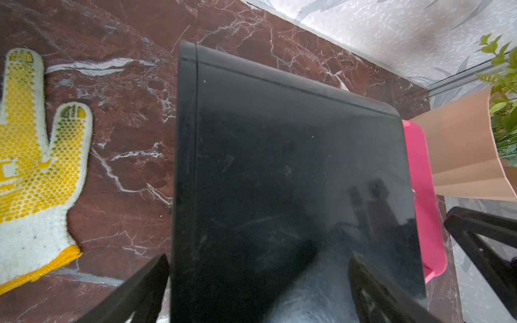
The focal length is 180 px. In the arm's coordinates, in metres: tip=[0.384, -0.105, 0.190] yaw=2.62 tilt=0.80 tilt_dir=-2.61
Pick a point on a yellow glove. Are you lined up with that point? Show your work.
Yellow glove: at (42, 168)
Going straight down, the gripper lands at: (257, 263)
Offset right in the image ≈ -0.161 m
Offset up in the image ≈ 0.061 m
Image right, in the arm's axes = (cos(yaw), sin(yaw)) = (cos(2.62), sin(2.62)) = (-0.867, 0.498)
Image up, in the arm's axes = (-sin(yaw), cos(yaw)) = (-0.498, -0.867)
Move = offset right × image right + offset up × image up = -0.161 × (-0.867, 0.498) + 0.061 × (-0.498, -0.867) = (0.109, -0.133) m
Goal = tip + move = (0.384, -0.105) + (0.109, -0.133) = (0.493, -0.238) m
Length of the move = √(0.109² + (-0.133)²) = 0.172 m
Lined up (within 0.02 m)? 0.172 ≥ 0.02, so no
